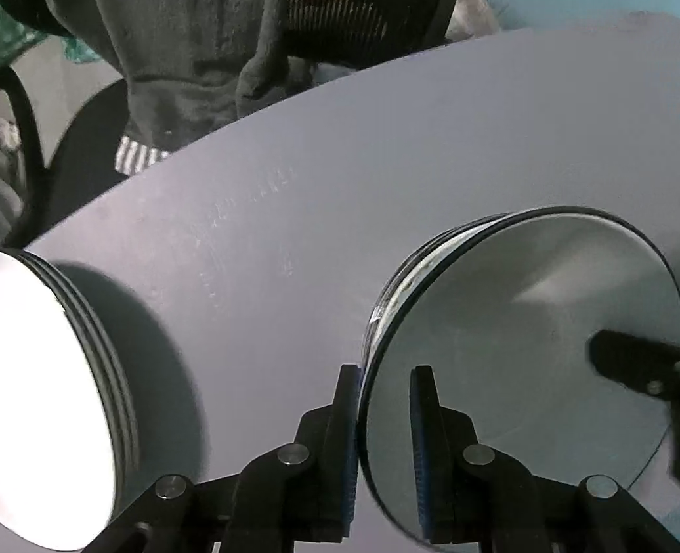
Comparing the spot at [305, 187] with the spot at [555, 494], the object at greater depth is the spot at [305, 187].
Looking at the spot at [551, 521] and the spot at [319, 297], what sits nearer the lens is the spot at [551, 521].
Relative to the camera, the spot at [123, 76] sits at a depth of 0.371 m.
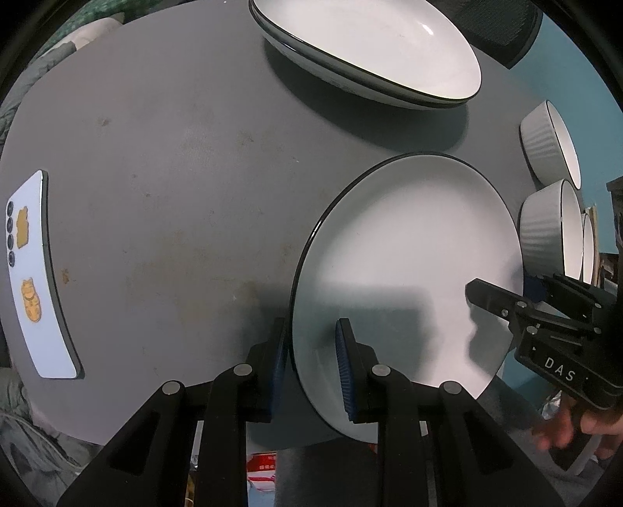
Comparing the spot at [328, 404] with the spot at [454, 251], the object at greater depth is the spot at [454, 251].
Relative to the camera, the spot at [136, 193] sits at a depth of 0.107 m.
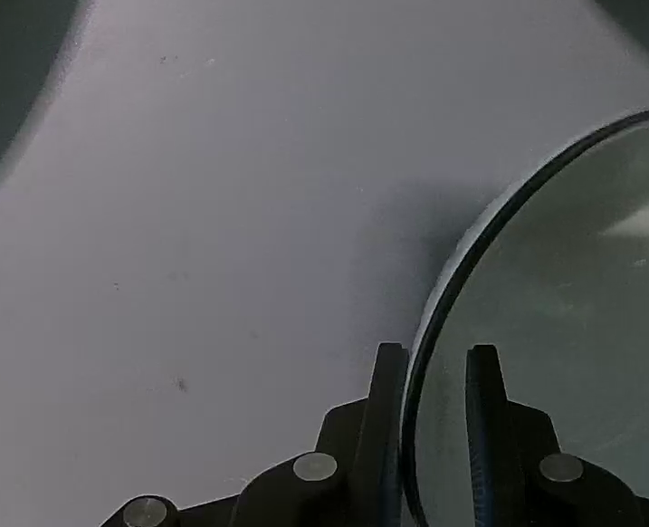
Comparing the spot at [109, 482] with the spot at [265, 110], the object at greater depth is the spot at [109, 482].
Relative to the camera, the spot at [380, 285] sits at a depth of 0.137 m.
